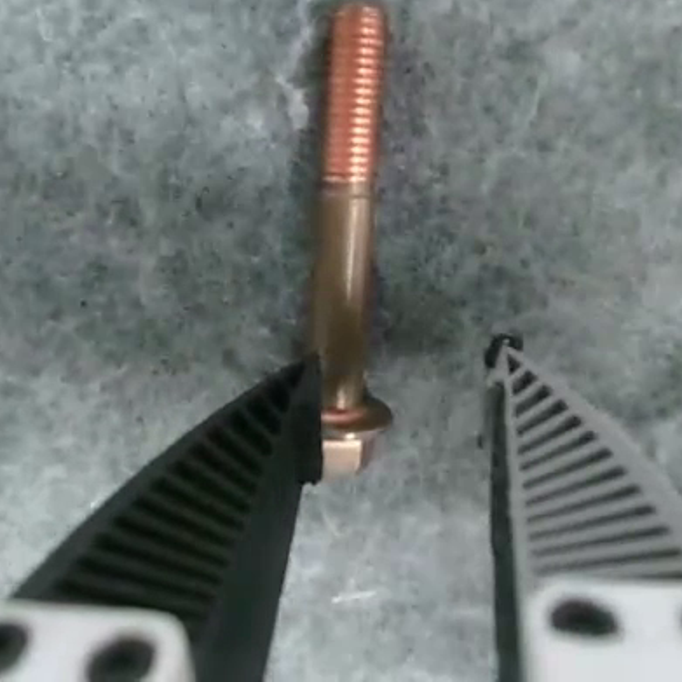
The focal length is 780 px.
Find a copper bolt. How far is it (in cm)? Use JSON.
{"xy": [346, 229], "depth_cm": 12.3}
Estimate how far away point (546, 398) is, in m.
0.113
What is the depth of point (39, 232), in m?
0.129
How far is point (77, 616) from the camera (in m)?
0.075
